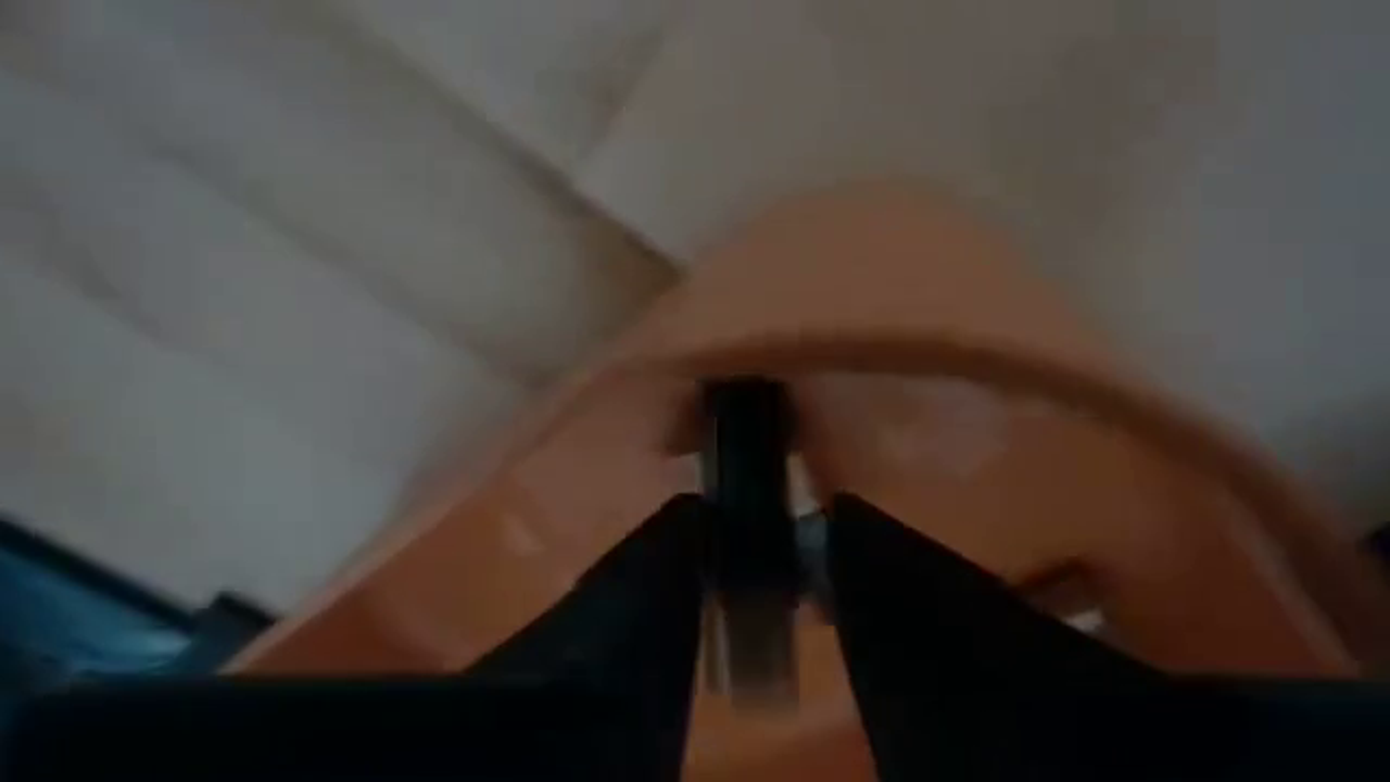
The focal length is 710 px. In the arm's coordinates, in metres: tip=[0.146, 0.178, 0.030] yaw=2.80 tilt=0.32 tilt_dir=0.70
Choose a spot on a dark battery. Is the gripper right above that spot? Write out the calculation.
Dark battery: pixel (746, 511)
Spot straight below the gripper: (771, 513)
Error right in the picture: about -0.003 m
Error up in the picture: about 0.008 m
Picture right, in the arm's axes = (cos(yaw), sin(yaw)) = (cos(2.80), sin(2.80)) = (-0.942, 0.335)
Picture up, in the arm's axes = (-sin(yaw), cos(yaw)) = (-0.335, -0.942)
Move = error right * picture right + error up * picture up = -0.003 * (-0.942, 0.335) + 0.008 * (-0.335, -0.942) = (0.000, -0.009) m
Target = tip + move = (0.146, 0.178) + (0.000, -0.009) = (0.146, 0.169) m
Distance to move = sqrt(0.000^2 + (-0.009)^2) = 0.009 m
Lined up (within 0.02 m)? 0.009 < 0.02, so yes
